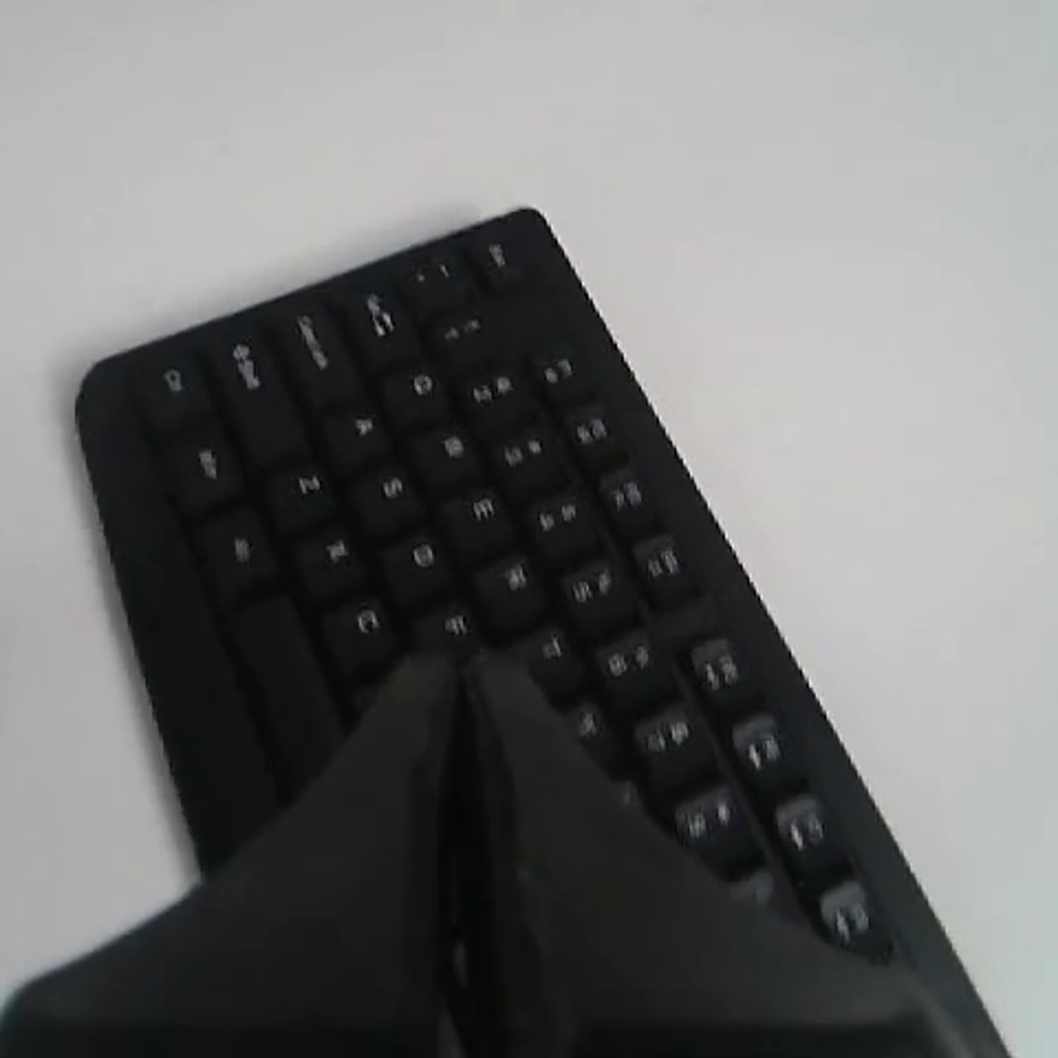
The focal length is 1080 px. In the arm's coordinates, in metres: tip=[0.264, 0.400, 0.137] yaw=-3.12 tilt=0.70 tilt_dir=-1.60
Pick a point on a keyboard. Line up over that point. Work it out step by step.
Keyboard: at (413, 452)
Spot straight below the gripper: (408, 833)
Gap right in the picture ≈ -0.002 m
Gap up in the picture ≈ 0.091 m
Picture right, in the arm's axes = (cos(yaw), sin(yaw)) = (cos(-3.12), sin(-3.12)) = (-1.000, -0.022)
Picture up, in the arm's axes = (-sin(yaw), cos(yaw)) = (0.022, -1.000)
Move = gap right × picture right + gap up × picture up = -0.002 × (-1.000, -0.022) + 0.091 × (0.022, -1.000) = (0.004, -0.091) m
Target = tip + move = (0.264, 0.400) + (0.004, -0.091) = (0.268, 0.309) m
Distance to move = √(0.004² + (-0.091)²) = 0.091 m
Lined up before the move (within 0.02 m)? 0.091 ≥ 0.02, so no
